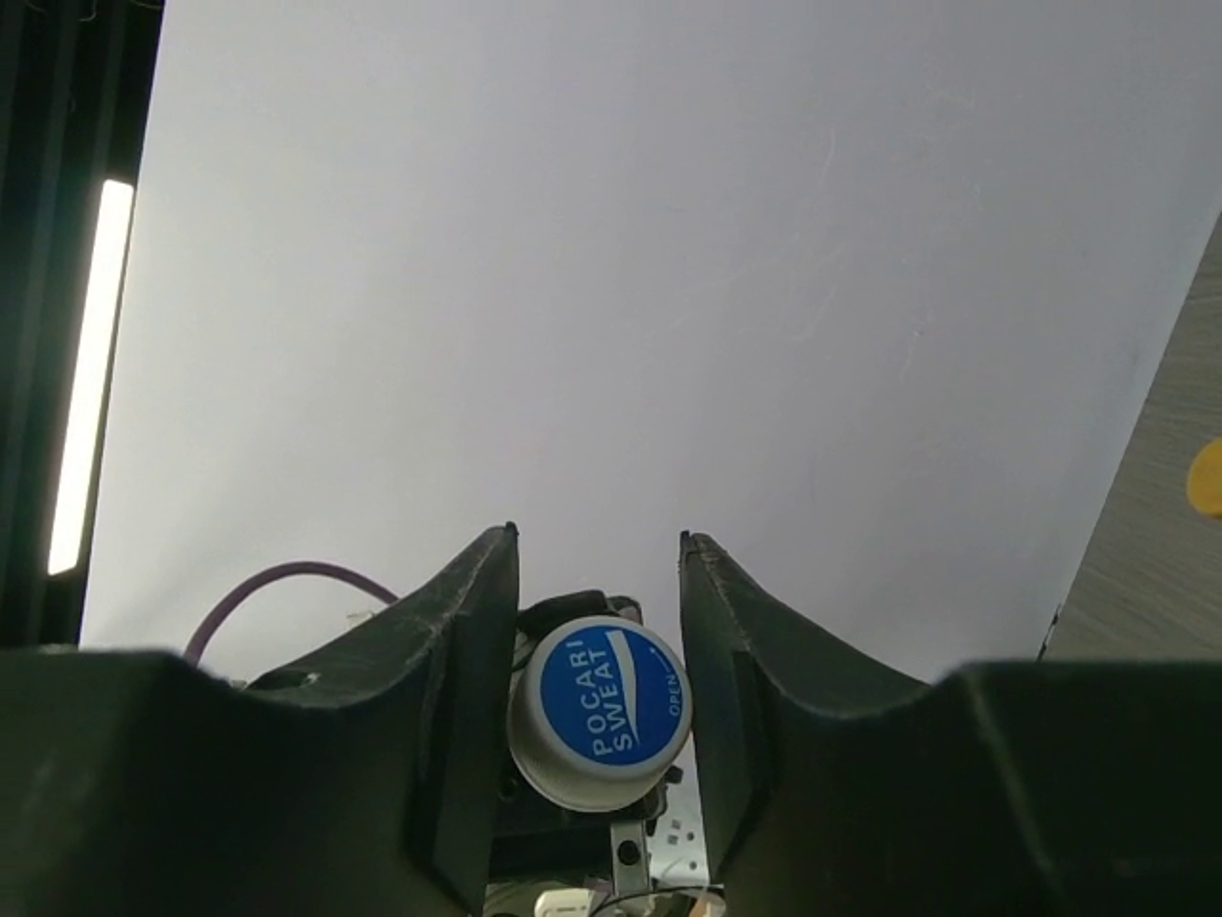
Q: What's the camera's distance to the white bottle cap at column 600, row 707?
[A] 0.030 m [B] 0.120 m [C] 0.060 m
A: [B] 0.120 m
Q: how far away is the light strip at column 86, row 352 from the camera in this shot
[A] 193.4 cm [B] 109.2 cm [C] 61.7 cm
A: [A] 193.4 cm
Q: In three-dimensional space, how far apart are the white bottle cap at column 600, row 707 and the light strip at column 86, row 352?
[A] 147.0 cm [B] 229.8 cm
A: [B] 229.8 cm
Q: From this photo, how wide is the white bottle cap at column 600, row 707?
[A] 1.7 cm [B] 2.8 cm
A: [B] 2.8 cm
